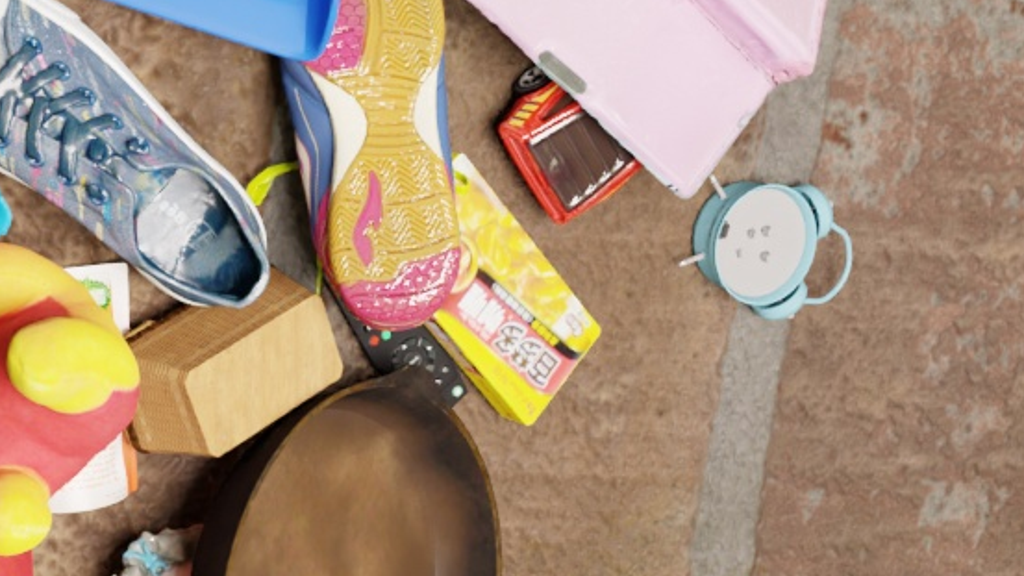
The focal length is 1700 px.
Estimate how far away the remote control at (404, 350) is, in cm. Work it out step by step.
Edge pixels: (349, 328), (463, 378)
Real size parallel to the image plane ≈ 7.0 cm
Size in pixels = √((463 − 349)² + (378 − 328)²) = 124 px
Distance from the camera = focal length × real size ÷ size in pixels = 1700 × 7.0 ÷ 124 = 96.0 cm
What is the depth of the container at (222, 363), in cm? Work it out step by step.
Edge pixels: (130, 431), (336, 343)
Real size parallel to the image plane ≈ 11.5 cm
Size in pixels = √((336 − 130)² + (431 − 343)²) = 224 px
Distance from the camera = focal length × real size ÷ size in pixels = 1700 × 11.5 ÷ 224 = 87.3 cm
